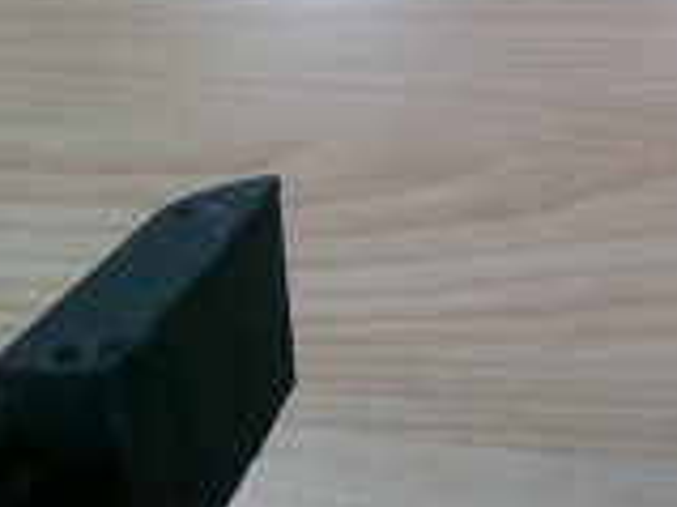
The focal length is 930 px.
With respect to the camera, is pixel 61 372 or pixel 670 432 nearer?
pixel 61 372

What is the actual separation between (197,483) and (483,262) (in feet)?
0.44

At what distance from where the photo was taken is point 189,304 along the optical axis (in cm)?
8.0

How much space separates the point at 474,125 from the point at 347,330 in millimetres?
73

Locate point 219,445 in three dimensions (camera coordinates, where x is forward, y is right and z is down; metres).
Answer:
(0.086, -0.010, 0.016)

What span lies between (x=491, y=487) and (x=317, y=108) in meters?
0.13

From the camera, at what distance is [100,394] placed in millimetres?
70

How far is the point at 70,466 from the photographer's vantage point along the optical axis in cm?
7.3

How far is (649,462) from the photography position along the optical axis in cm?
16.4

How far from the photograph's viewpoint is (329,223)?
22.9cm

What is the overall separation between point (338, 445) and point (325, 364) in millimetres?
20

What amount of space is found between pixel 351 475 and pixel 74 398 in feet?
0.37

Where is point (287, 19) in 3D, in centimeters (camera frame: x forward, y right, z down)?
(30.4, -1.5, -7.6)

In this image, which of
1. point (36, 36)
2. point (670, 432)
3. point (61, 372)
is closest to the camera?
point (61, 372)

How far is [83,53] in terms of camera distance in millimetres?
313

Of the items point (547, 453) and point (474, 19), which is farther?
point (474, 19)

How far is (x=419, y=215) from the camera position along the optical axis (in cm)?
22.5

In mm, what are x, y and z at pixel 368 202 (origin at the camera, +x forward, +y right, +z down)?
(232, 8, -13)

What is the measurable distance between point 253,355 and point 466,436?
0.308ft

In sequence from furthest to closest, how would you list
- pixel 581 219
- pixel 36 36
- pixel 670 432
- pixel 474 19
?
1. pixel 36 36
2. pixel 474 19
3. pixel 581 219
4. pixel 670 432

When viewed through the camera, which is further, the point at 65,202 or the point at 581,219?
the point at 65,202

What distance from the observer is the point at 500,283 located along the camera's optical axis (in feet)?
0.67

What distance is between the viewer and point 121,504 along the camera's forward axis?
0.07 metres
